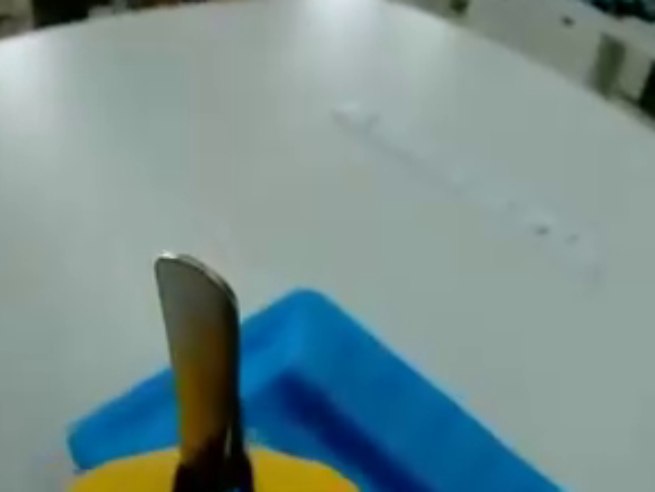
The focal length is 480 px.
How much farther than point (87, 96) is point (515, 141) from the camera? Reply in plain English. 8.8 cm more distance.
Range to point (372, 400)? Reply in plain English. Approximately 20.7 cm.
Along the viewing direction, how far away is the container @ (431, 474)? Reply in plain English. The depth is 19.7 cm.
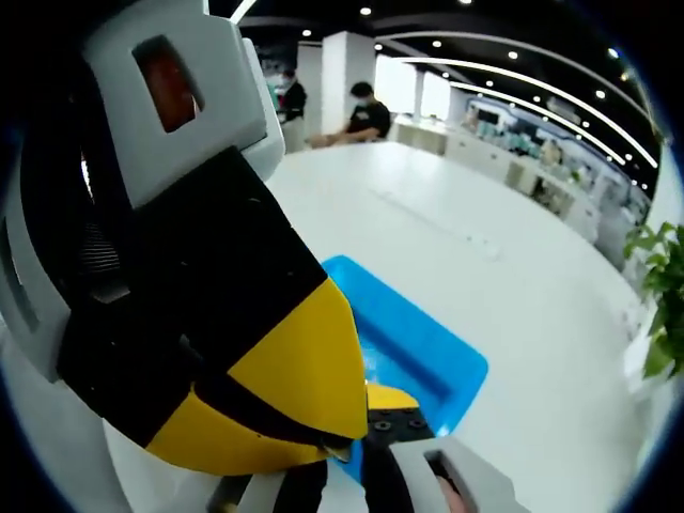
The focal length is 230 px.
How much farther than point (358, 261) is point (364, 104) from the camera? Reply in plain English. 145.6 cm more distance.
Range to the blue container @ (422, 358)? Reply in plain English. Approximately 16.5 cm.
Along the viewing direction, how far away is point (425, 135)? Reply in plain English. The depth is 259.1 cm.
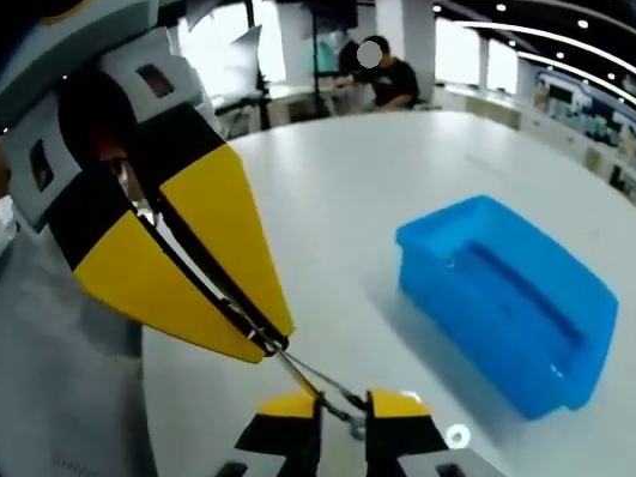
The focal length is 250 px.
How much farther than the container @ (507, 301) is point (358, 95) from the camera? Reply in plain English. 192.0 cm more distance.
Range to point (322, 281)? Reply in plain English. Approximately 21.5 cm.
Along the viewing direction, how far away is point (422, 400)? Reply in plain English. The depth is 12.4 cm.
